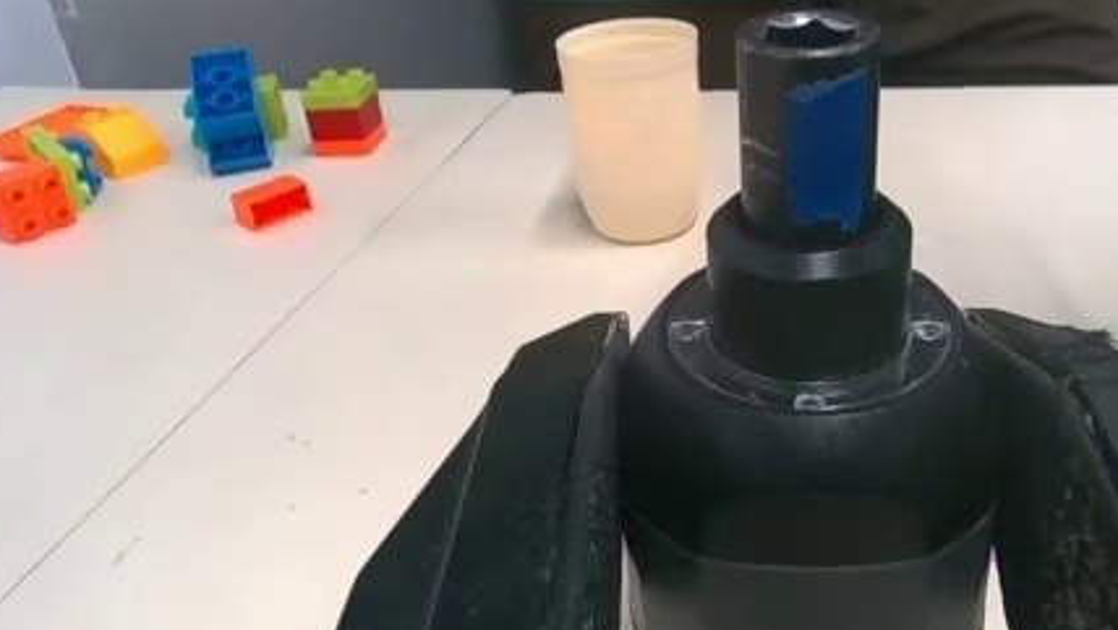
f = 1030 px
the pale cup breadth	5.6 centimeters
the pale cup actual length	10.1 centimeters
viewer distance to the pale cup	43.4 centimeters
